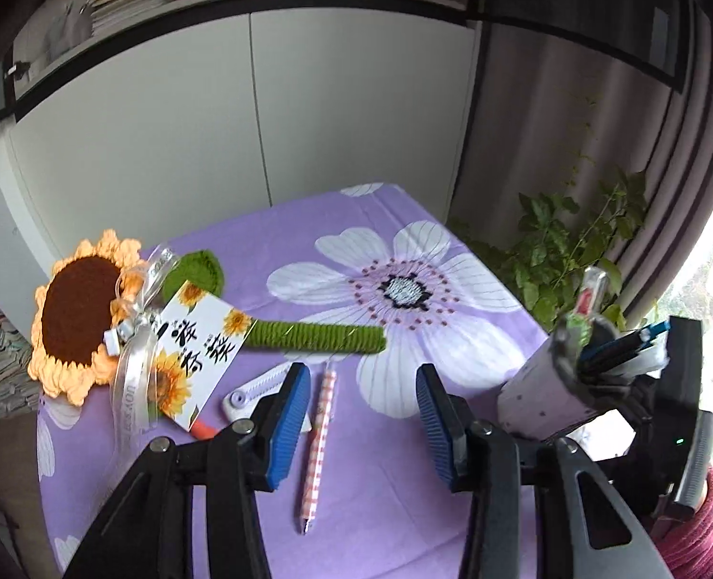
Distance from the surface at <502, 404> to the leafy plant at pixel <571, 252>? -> About 37.3 centimetres, straight-line.
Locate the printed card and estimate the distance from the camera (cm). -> <194, 348>, 21.1 centimetres
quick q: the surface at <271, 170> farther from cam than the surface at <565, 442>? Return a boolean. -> True
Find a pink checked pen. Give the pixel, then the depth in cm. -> <318, 438>, 18.8 centimetres
